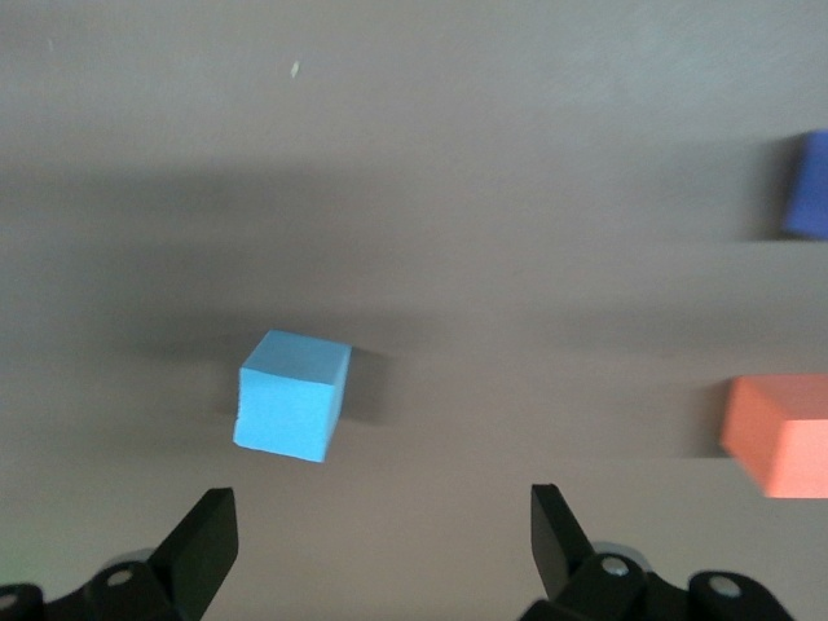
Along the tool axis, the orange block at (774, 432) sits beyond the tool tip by 15.0 cm.
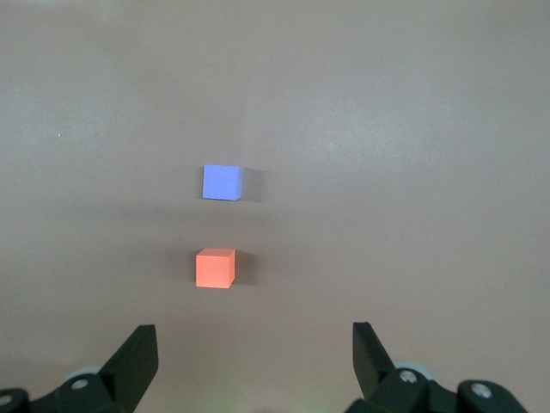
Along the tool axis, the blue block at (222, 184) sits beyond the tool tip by 43.8 cm.
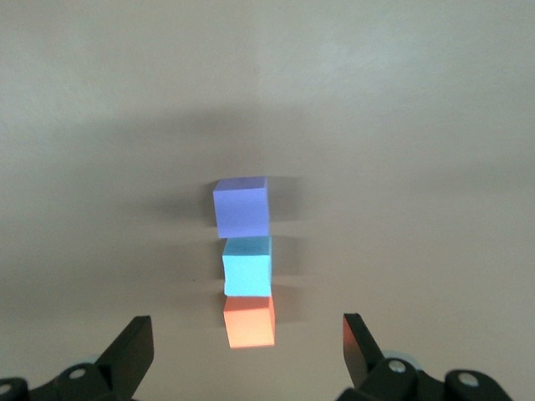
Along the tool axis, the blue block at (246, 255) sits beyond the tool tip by 22.3 cm.
